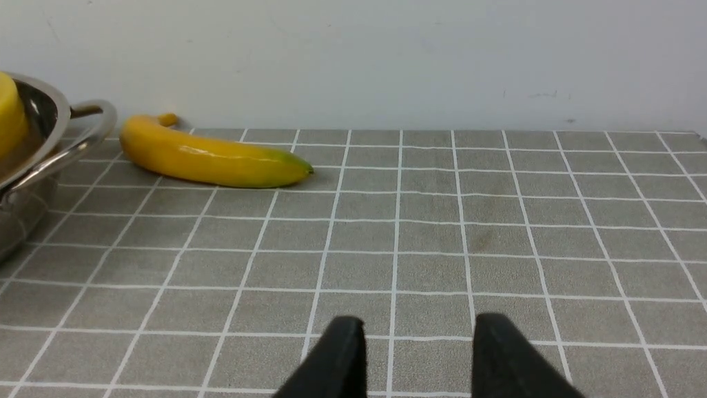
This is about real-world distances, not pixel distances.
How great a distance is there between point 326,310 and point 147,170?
0.774 feet

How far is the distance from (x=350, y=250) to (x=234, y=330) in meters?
0.100

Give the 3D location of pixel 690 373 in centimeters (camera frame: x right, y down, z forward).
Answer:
(18.2, 9.4, 32.6)

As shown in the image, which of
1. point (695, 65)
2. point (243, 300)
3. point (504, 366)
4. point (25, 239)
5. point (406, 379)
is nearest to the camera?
point (504, 366)

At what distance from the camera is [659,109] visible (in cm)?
56.8

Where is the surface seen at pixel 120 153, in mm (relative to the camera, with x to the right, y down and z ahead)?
(-202, -40, 564)

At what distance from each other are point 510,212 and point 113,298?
28.0 cm

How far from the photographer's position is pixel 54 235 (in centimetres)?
46.1

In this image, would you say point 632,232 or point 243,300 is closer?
point 243,300

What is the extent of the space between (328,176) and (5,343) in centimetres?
25.3

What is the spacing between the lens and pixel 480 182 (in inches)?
19.88

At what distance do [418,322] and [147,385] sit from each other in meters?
0.152

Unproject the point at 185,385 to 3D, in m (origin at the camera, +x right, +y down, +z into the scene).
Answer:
(-0.089, 0.099, 0.340)

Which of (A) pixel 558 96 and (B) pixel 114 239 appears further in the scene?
(A) pixel 558 96

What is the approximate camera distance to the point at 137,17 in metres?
0.565

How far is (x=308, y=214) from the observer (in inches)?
18.66

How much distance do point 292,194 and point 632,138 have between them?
0.315 meters

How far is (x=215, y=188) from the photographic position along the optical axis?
0.510 m

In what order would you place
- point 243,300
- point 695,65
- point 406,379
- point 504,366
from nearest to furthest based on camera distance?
1. point 504,366
2. point 406,379
3. point 243,300
4. point 695,65

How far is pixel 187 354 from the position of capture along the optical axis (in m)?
0.359

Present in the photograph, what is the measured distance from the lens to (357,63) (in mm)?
570

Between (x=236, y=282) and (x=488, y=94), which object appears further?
(x=488, y=94)

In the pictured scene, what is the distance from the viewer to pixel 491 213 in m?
0.466
